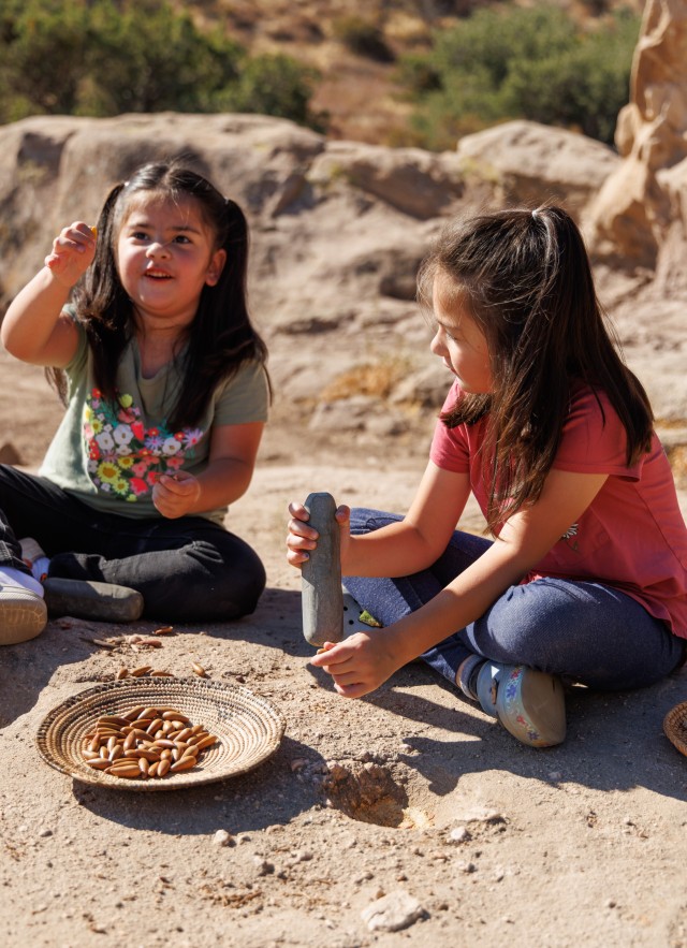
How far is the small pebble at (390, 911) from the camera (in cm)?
196.0
